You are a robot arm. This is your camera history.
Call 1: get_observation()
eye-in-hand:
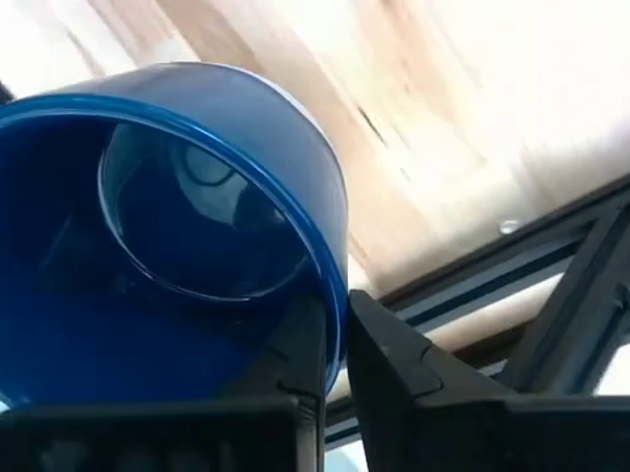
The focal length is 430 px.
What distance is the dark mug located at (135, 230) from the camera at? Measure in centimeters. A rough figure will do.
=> 15 centimeters
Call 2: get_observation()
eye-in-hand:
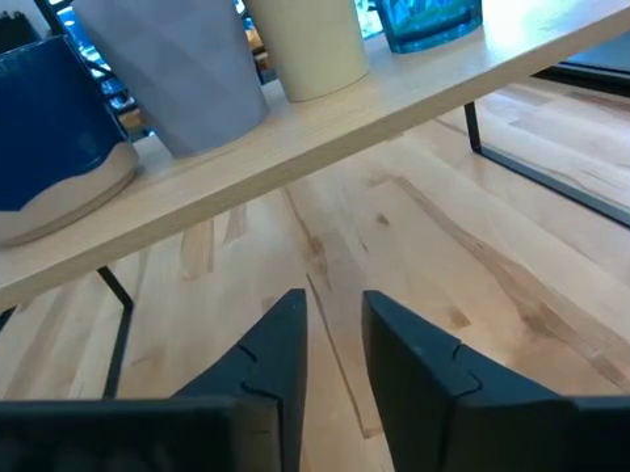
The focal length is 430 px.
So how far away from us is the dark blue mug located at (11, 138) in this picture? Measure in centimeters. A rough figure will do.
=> 21 centimeters
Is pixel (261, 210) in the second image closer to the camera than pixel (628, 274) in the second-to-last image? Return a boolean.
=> false
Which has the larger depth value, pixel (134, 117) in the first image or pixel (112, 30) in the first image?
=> pixel (112, 30) in the first image
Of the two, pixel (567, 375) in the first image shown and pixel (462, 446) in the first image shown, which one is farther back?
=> pixel (567, 375) in the first image shown
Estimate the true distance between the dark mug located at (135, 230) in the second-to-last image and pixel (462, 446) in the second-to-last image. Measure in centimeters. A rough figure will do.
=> 13 centimeters
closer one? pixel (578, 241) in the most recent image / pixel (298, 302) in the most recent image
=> pixel (298, 302) in the most recent image
